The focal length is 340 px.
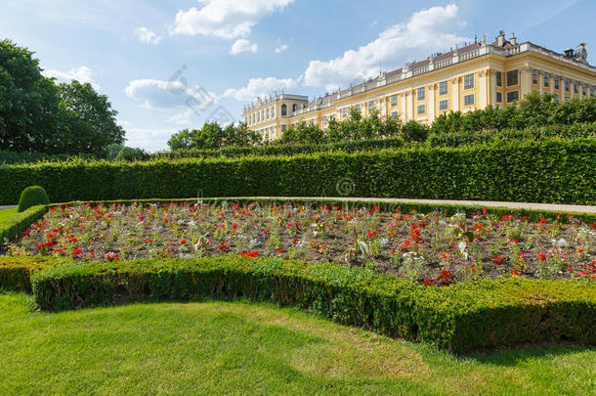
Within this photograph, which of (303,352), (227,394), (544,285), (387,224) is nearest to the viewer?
(227,394)

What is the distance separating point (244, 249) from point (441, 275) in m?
3.38

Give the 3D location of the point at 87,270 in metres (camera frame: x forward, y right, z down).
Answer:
(4.56, -2.85, 0.98)

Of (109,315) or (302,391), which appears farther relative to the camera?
(109,315)

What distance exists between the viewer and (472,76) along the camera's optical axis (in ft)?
129

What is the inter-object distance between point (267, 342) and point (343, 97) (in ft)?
192

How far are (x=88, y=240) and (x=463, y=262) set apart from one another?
7203 millimetres

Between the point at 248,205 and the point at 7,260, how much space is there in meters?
6.72

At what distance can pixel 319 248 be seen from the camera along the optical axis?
611cm

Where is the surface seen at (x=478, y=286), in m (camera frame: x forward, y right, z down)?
(3.86, 2.06, 1.01)

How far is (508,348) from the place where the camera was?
3.32 meters

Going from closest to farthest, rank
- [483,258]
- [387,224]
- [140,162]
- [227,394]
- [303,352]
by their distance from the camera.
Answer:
1. [227,394]
2. [303,352]
3. [483,258]
4. [387,224]
5. [140,162]

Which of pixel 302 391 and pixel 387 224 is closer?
pixel 302 391

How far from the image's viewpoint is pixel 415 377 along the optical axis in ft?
9.36

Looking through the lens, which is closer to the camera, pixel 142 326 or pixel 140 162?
pixel 142 326

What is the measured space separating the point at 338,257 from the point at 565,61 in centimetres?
5281

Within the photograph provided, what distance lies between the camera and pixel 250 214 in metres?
8.99

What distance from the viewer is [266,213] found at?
9.21 meters

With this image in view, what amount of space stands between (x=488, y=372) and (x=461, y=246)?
2.48 meters

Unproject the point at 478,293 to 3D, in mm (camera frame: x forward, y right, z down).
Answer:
(3574, 1911, 1015)

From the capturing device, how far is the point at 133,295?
4.60 meters

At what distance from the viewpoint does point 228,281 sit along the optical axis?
4594 millimetres

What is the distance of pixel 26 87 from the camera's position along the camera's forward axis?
26.4 m
